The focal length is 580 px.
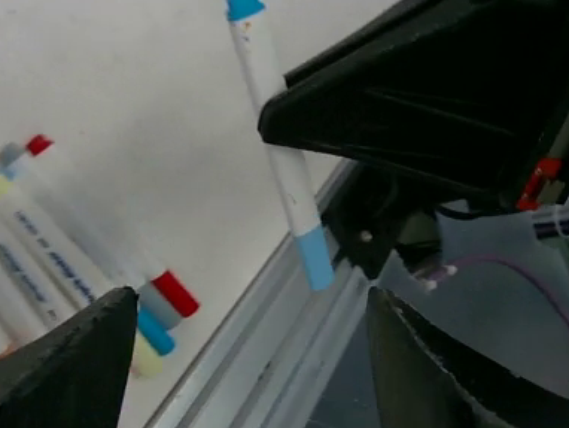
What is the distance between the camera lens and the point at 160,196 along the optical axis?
32.7 cm

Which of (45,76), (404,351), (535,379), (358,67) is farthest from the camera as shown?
(535,379)

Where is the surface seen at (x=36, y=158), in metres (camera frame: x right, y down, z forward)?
(-0.115, -0.026, 0.269)

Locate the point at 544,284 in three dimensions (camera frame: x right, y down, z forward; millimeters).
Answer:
(331, 89, 736)

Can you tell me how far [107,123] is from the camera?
0.310m

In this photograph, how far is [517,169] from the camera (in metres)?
0.180

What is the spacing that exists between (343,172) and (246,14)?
0.295m

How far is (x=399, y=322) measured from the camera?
0.113 meters

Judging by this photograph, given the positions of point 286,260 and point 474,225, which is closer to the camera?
point 286,260

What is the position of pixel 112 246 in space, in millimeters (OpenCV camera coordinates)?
(-86, 16, 290)

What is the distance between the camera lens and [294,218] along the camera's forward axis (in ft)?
0.706

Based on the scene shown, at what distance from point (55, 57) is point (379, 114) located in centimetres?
18.9

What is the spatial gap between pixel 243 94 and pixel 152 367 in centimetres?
19.2

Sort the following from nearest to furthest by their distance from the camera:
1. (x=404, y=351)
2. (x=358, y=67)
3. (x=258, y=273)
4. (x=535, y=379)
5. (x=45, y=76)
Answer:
(x=404, y=351)
(x=358, y=67)
(x=45, y=76)
(x=258, y=273)
(x=535, y=379)

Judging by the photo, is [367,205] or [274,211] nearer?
[274,211]

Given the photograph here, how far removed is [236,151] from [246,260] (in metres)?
0.071

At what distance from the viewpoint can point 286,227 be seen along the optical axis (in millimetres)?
402

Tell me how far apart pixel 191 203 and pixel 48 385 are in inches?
10.21

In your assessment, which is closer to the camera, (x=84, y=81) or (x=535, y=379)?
(x=84, y=81)

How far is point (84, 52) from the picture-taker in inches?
12.11

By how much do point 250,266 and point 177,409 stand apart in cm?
10.0

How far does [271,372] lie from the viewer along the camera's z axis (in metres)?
0.363

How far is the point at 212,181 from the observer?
359 millimetres
